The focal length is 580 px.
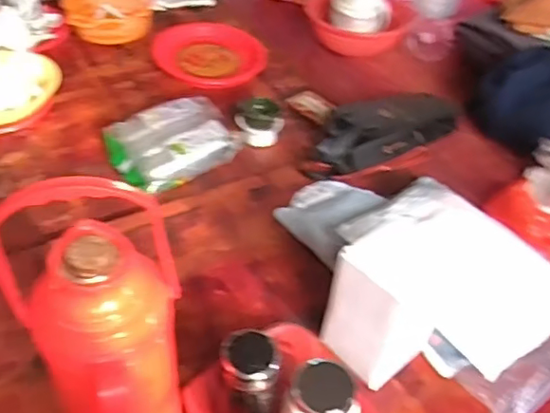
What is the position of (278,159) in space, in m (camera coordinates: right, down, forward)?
(0.006, -0.094, 1.180)

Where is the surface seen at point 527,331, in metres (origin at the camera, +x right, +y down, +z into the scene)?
(0.354, 0.176, 0.825)

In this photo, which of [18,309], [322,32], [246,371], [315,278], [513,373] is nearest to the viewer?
[18,309]

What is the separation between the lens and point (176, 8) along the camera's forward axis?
163.3cm

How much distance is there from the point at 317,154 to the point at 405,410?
0.56m

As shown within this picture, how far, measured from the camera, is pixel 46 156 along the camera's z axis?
1097mm

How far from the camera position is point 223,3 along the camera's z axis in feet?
5.42

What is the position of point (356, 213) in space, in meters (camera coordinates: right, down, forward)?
(0.140, 0.012, 1.010)

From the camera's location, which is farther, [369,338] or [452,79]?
[452,79]

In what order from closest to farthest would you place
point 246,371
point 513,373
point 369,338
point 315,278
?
point 246,371 < point 369,338 < point 513,373 < point 315,278

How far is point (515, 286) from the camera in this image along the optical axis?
0.87 metres

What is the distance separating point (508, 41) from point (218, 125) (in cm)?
70.2

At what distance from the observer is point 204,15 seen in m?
1.64

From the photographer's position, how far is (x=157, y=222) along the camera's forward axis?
0.50 meters

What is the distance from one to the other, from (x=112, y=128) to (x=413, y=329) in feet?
2.29

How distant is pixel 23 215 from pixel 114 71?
1.606 ft

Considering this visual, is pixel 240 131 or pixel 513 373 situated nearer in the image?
pixel 513 373

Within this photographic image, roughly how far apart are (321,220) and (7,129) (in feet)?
2.23

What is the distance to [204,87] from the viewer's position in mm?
1326

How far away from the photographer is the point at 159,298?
535mm

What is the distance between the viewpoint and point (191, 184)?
106.9cm

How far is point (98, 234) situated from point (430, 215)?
24.34 inches

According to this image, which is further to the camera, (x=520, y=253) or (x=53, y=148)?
(x=53, y=148)
